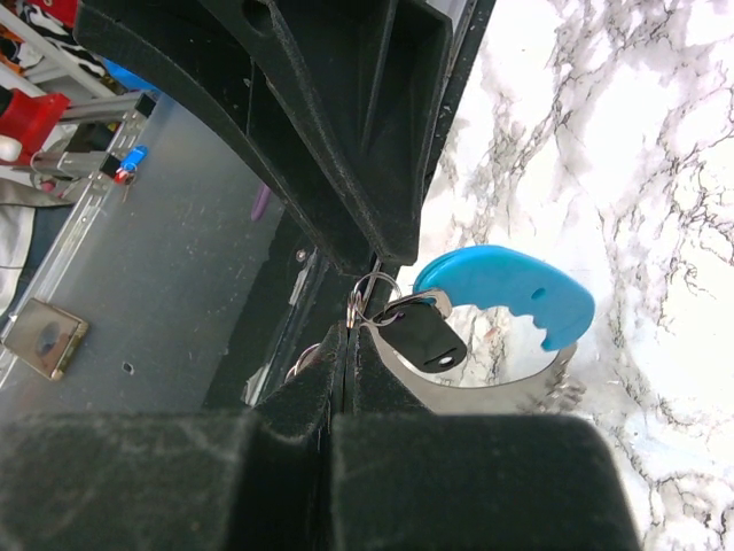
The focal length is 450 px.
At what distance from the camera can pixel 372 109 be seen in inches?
5.33

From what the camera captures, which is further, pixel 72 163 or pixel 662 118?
pixel 72 163

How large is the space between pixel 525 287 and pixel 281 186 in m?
0.108

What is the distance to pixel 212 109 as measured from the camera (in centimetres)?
14.8

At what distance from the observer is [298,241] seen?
17.63 inches

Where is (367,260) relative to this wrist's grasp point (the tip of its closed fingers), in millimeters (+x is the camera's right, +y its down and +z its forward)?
(5, -26, 18)

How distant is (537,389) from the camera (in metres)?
0.287

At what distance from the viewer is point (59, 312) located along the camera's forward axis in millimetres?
594

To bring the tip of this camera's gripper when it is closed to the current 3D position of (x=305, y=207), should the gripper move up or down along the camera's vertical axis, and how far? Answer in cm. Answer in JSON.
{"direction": "up", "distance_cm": 4.4}

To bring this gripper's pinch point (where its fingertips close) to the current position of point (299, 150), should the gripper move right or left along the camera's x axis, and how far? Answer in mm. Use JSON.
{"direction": "left", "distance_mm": 18}

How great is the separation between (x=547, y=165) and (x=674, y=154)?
8.5 cm

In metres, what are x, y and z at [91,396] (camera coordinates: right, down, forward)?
(-0.318, 0.135, 0.508)

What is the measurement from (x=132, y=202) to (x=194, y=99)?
0.568 meters

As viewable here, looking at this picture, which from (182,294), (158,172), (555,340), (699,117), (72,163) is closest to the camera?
(555,340)

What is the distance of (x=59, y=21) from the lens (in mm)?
1553

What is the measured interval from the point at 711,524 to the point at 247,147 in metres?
0.288

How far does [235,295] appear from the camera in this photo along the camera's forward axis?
0.460 meters

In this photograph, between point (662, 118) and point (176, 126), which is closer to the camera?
point (662, 118)

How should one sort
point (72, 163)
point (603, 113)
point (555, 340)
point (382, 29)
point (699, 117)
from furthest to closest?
point (72, 163)
point (603, 113)
point (699, 117)
point (555, 340)
point (382, 29)

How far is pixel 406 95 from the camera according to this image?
14.9cm

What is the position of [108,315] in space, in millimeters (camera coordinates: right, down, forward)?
(-326, 46, 557)

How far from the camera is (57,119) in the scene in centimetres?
82.6

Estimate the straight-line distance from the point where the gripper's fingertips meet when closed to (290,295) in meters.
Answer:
0.284

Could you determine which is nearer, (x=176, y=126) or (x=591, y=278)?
(x=591, y=278)

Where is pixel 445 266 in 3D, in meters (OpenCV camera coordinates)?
(0.027, -0.004, 0.160)

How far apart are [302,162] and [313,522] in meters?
0.122

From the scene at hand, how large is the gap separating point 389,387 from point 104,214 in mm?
707
